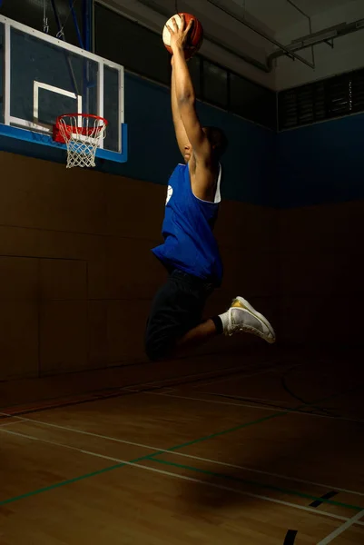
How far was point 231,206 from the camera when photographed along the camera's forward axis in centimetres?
949

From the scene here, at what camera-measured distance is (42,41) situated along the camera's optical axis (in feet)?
16.7

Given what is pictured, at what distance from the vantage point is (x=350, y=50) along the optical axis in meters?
9.52

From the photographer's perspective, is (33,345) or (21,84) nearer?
(21,84)

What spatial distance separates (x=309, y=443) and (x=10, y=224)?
4343mm

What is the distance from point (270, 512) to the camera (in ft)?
8.80

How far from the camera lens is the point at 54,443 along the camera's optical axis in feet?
12.8

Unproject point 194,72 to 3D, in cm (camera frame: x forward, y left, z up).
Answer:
(891, -21, 329)

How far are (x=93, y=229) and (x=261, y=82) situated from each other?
4.91m

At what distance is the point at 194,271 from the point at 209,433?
67.4 inches

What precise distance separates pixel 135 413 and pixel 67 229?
10.2ft

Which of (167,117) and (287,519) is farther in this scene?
(167,117)

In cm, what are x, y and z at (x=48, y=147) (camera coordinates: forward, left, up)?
(695, 171, 160)

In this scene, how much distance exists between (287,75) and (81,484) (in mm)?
9188

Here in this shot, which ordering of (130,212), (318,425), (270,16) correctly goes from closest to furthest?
(318,425)
(130,212)
(270,16)

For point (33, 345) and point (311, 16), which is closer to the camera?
point (33, 345)

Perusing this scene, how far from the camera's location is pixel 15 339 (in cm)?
652

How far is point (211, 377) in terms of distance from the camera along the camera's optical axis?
6.88 metres

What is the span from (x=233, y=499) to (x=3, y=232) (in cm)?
461

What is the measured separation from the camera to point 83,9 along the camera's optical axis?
7.18 m

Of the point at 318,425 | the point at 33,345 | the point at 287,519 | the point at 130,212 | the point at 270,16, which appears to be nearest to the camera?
the point at 287,519

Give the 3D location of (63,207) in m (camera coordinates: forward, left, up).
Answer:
(7.07, 1.54, 0.85)

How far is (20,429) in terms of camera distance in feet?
14.2
